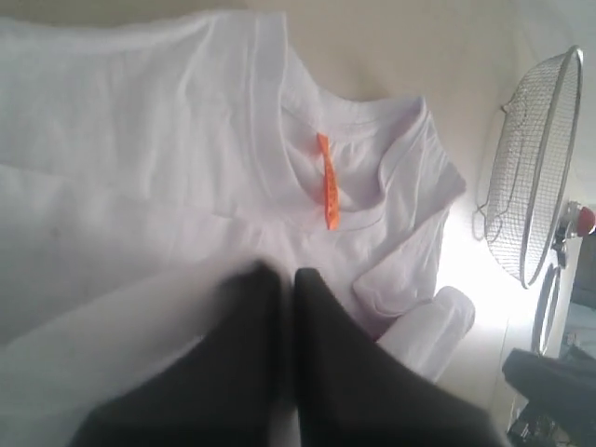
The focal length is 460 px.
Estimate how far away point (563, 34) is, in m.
0.574
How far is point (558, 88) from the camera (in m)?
0.500
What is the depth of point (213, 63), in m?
0.188
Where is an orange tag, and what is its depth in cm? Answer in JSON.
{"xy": [331, 196], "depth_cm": 26.5}
